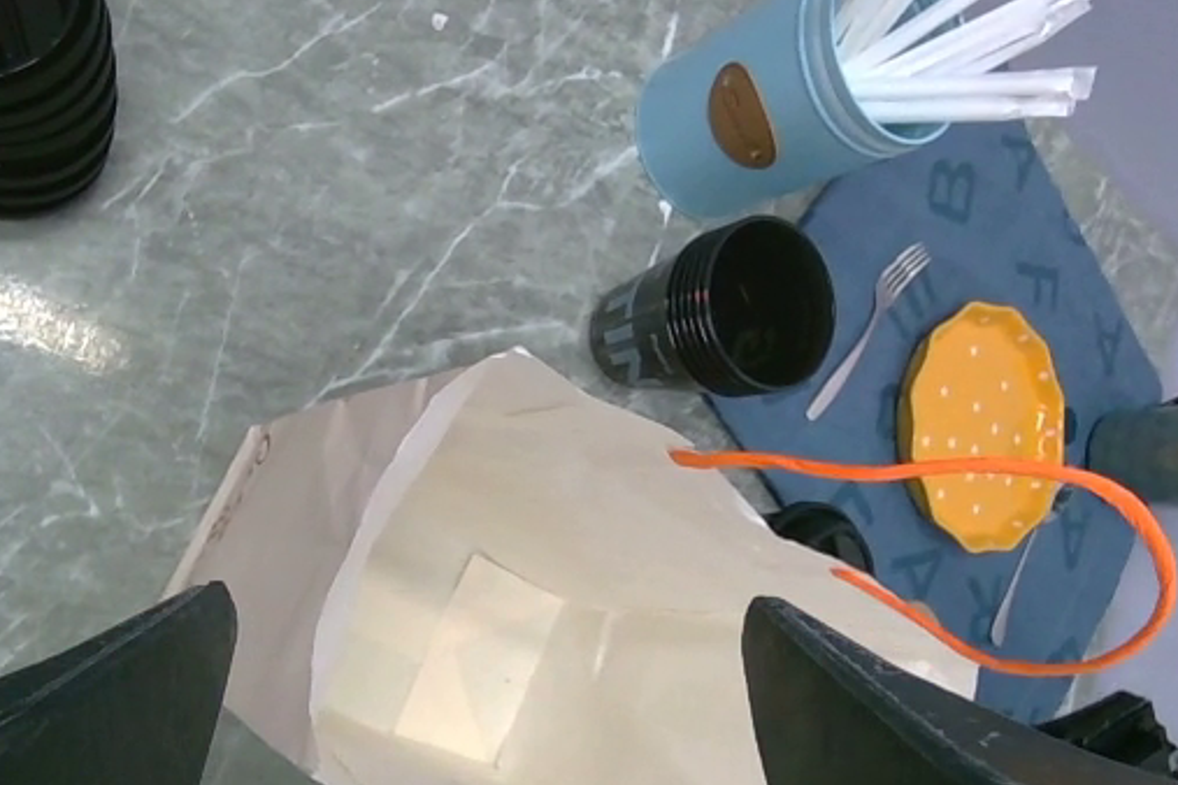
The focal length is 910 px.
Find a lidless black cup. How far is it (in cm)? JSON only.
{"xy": [681, 328], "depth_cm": 45.9}
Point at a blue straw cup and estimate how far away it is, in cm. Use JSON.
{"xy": [749, 119], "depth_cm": 49.1}
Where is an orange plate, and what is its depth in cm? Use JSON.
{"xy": [981, 393], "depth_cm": 72.4}
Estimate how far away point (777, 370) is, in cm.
49.0
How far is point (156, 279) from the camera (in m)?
0.431
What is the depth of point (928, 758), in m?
0.082
